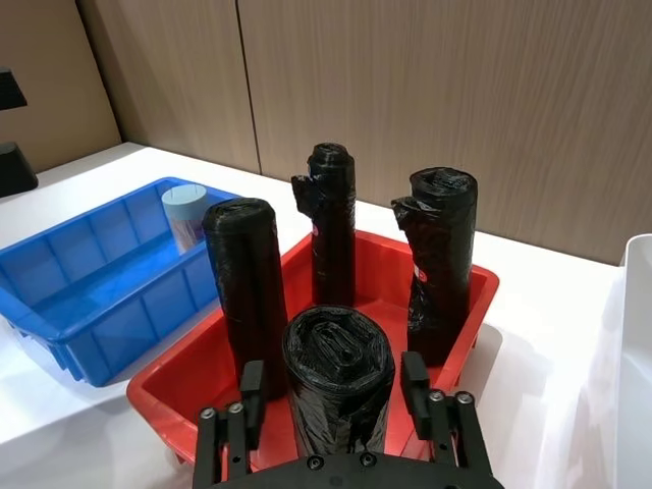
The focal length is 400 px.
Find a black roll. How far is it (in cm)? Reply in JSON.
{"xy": [336, 350], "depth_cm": 15.5}
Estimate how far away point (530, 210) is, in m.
0.468
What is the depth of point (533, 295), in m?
0.411
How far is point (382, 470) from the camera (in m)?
0.104
